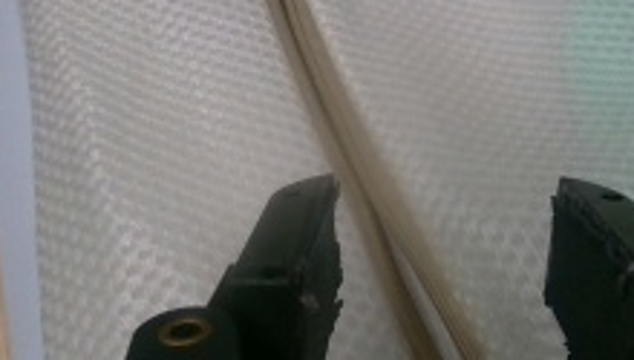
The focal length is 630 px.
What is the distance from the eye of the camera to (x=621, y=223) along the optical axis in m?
0.08

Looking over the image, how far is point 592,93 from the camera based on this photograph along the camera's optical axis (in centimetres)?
15.8

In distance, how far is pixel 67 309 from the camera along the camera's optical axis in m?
0.15

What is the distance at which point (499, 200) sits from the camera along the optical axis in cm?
14.5

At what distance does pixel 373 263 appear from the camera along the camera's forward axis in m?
0.14

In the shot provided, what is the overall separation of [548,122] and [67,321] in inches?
4.89

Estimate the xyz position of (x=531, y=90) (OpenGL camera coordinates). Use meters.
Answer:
(0.057, 0.024, -0.162)

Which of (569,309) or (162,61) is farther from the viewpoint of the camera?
(162,61)

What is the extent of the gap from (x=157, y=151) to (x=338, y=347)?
0.225ft

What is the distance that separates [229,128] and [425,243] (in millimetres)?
60

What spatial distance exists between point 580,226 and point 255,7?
0.13 meters

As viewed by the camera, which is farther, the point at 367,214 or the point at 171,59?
the point at 171,59

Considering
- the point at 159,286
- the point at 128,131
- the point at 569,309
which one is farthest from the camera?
the point at 128,131

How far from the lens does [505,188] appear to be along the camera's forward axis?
0.481 feet

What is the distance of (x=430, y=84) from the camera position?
0.17 meters

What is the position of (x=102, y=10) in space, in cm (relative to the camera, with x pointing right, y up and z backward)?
(-6.2, 4.9, -19.1)

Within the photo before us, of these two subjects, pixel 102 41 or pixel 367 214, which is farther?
pixel 102 41

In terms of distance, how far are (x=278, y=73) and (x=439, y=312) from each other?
3.13 inches

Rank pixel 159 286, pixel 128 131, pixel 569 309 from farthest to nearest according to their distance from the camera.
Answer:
pixel 128 131 > pixel 159 286 > pixel 569 309

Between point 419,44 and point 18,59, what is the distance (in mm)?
117

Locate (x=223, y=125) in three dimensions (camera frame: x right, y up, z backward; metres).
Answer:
(-0.024, 0.014, -0.167)

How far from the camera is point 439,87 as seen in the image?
0.543 feet

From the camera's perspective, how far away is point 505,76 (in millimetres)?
165
